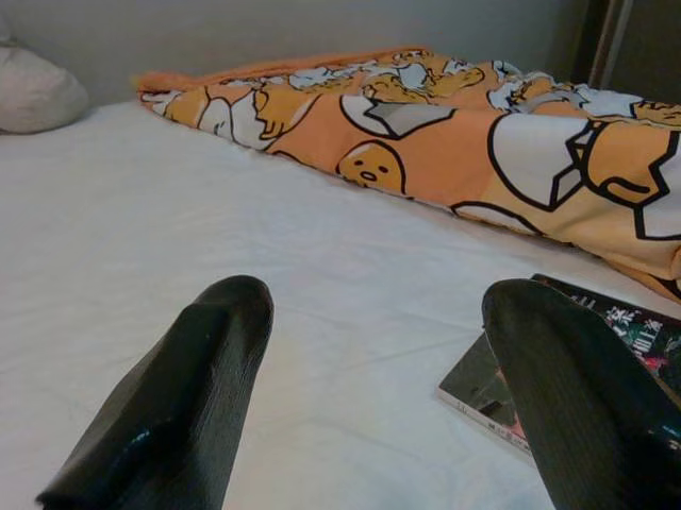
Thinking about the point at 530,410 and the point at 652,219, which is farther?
the point at 652,219

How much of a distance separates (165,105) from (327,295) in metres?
0.646

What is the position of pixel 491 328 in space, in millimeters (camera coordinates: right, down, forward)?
(36, 18, 103)

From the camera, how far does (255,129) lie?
66.5cm

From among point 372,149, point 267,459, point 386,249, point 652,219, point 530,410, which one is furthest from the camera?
point 372,149

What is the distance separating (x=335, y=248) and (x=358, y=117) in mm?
202

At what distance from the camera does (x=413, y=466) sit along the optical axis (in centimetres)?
24.3

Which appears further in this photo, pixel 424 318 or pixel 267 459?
pixel 424 318

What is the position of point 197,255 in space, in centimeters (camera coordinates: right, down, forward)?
(-15.1, 0.3, 43.7)

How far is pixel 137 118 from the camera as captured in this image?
2.747 feet

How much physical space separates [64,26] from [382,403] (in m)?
1.031

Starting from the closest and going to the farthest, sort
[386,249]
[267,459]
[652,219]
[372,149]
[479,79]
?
[267,459]
[652,219]
[386,249]
[372,149]
[479,79]

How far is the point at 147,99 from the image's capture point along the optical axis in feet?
2.893

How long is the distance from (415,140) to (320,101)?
0.602 ft

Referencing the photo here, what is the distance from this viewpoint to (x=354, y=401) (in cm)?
28.3

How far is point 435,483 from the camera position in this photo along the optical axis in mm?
233

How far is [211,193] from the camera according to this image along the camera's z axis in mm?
551

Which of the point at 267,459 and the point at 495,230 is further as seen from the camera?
the point at 495,230

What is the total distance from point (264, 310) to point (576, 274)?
13.64 inches

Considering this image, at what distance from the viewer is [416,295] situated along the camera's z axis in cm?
36.5

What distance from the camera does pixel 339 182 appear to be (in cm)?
55.6

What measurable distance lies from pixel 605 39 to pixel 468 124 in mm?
1232

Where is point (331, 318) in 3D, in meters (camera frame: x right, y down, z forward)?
(-0.011, 0.054, 0.350)
